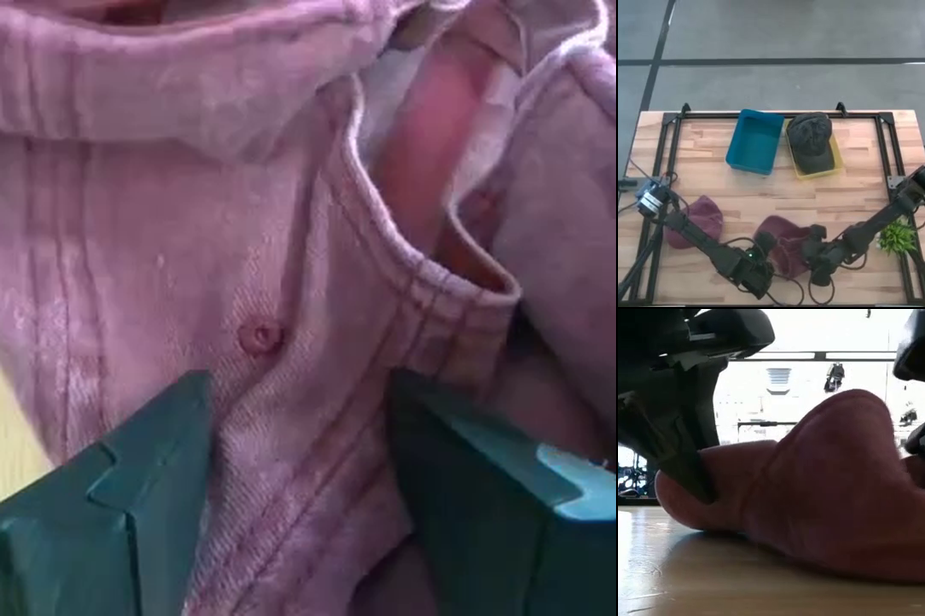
Question: how much do we shift the wrist sideways to center the fingers on the small eyelet at [260, 337]
In metres, please. Use a full sentence.
Answer: The side-to-side move that centers the gripper on the small eyelet at [260, 337] is 0.010 m to the left.

Question: What distance is the small eyelet at [260, 337] from the camera at? In metres, please. Use a full sentence.
Answer: The small eyelet at [260, 337] appears at a camera distance of 0.106 m.

